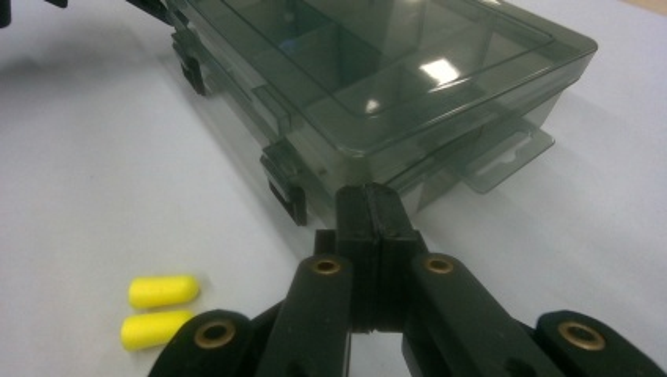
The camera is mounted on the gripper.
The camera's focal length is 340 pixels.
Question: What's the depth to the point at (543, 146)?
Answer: around 128 millimetres

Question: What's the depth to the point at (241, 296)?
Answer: around 140 millimetres

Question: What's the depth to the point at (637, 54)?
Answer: around 213 millimetres

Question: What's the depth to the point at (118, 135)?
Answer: around 201 millimetres

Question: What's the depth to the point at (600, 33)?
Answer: around 228 millimetres

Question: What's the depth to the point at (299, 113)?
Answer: around 102 millimetres

